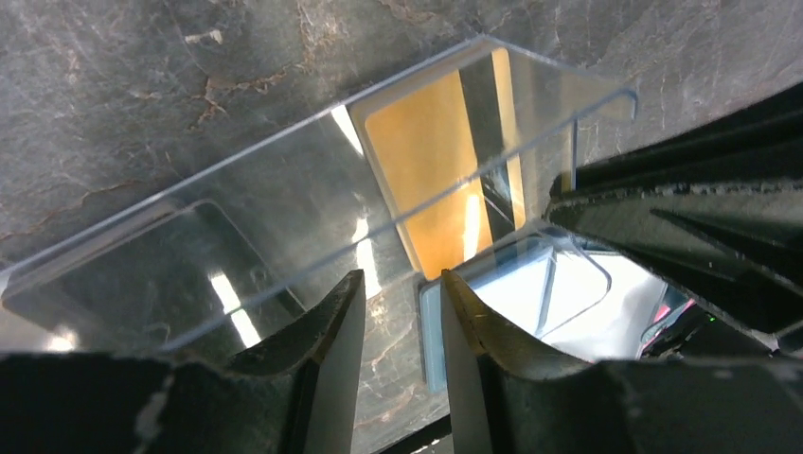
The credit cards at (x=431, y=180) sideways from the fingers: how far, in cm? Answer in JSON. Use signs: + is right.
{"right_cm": 1.2}
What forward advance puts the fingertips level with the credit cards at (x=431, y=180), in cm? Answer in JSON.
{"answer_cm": 4.2}
